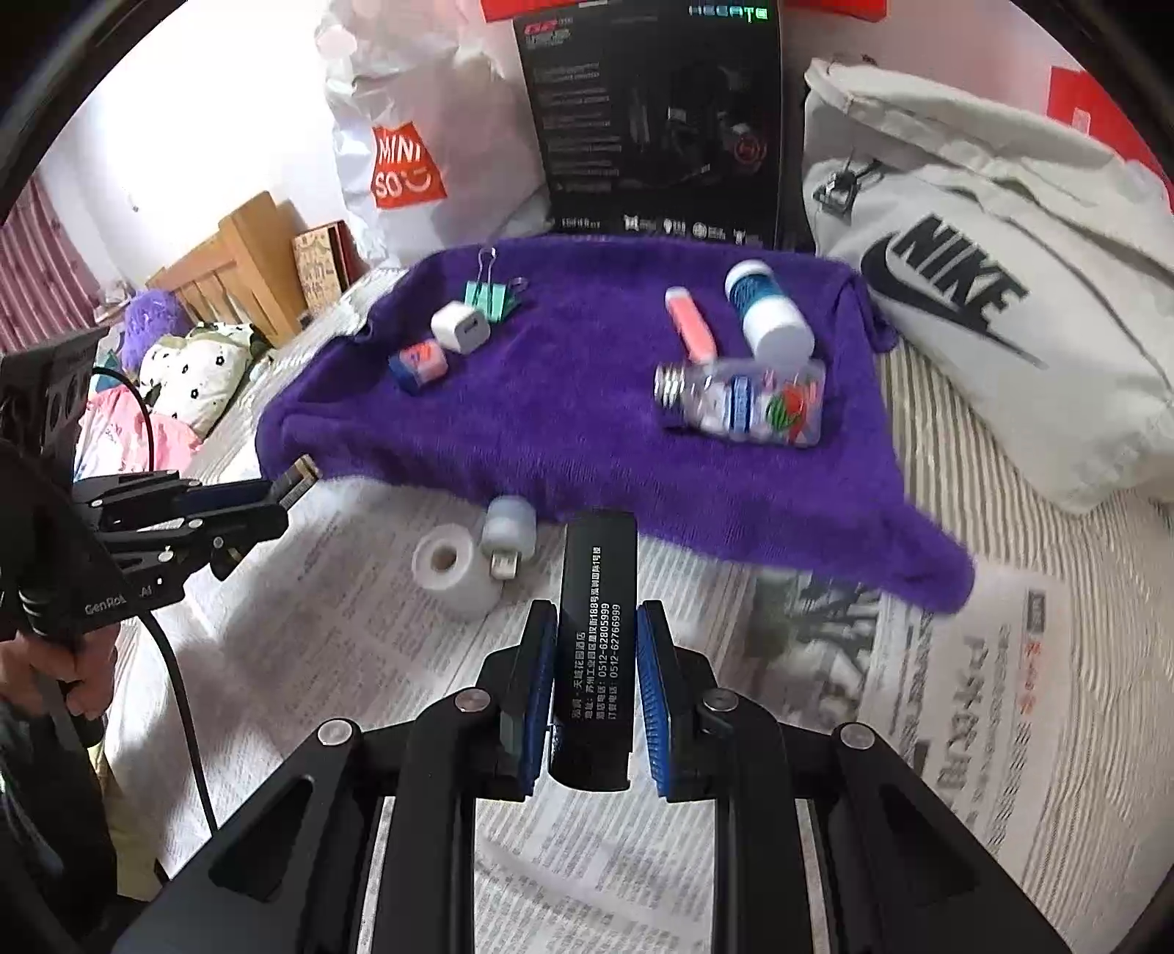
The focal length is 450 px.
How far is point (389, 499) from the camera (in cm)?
22.9
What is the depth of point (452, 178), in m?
0.297
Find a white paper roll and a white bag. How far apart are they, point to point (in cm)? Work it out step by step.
White paper roll: pixel (450, 568), depth: about 17.4 cm
White bag: pixel (438, 160), depth: about 27.3 cm
Difference across the image: about 31.1 cm
Depth difference = 27.3 - 17.4 = 9.9 cm
Distance = sqrt(difference across the image^2 + depth difference^2) = sqrt(31.1^2 + 9.9^2) = 32.6 cm
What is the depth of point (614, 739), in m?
0.100
